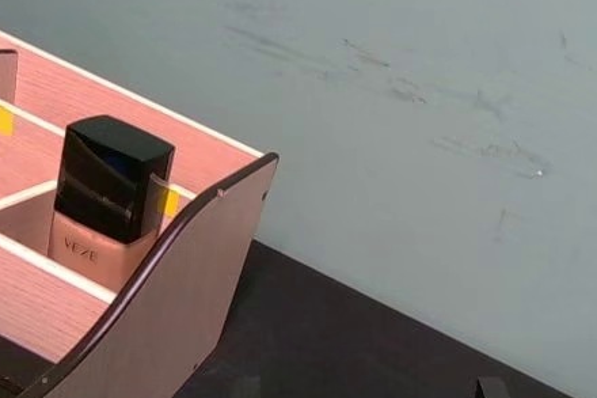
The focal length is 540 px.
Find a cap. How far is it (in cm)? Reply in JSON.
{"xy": [113, 174], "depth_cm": 21.3}
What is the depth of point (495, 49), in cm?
39.8
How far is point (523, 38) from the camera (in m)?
0.390
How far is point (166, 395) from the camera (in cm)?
28.7
